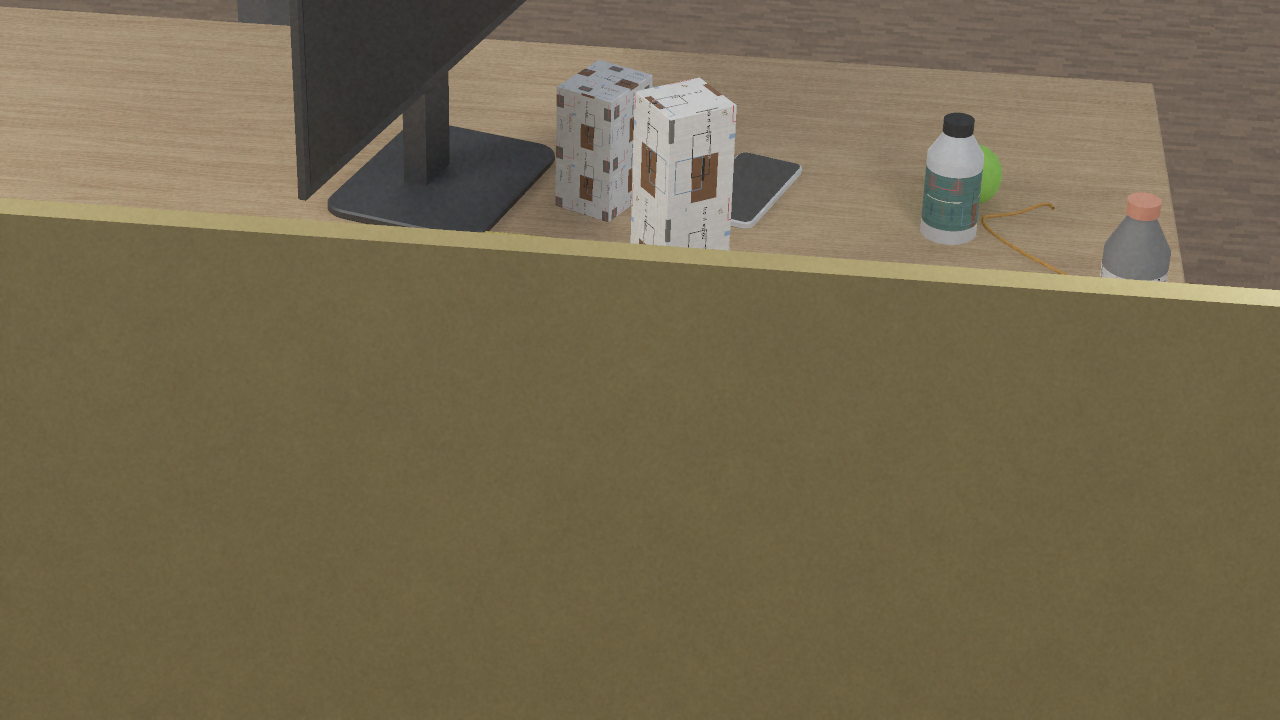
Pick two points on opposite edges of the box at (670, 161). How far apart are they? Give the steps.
Actual span ≈ 9.1 cm
Edge pixels: (633, 160), (733, 165)
Apparent span = sqrt((733 - 633)^2 + (165 - 160)^2) = 100 px
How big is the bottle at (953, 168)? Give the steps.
Actual span ≈ 13.1 cm
Edge pixels: (946, 243), (959, 113)
Apparent span = sqrt((959 - 946)^2 + (243 - 113)^2) = 131 px
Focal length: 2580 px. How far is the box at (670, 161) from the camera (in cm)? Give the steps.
Depth = focal length * actual span / apparent span = 2580 * 9.1 / 100 = 234.8 cm
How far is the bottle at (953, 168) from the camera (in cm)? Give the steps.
Depth = focal length * actual span / apparent span = 2580 * 13.1 / 131 = 258.0 cm
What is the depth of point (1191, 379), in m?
1.55
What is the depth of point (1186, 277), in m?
3.82
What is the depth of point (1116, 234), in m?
2.30
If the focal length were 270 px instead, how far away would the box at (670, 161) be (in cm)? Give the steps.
Depth = focal length * actual span / apparent span = 270 * 9.1 / 100 = 24.6 cm
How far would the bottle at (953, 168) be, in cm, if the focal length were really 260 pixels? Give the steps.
Depth = focal length * actual span / apparent span = 260 * 13.1 / 131 = 26.0 cm
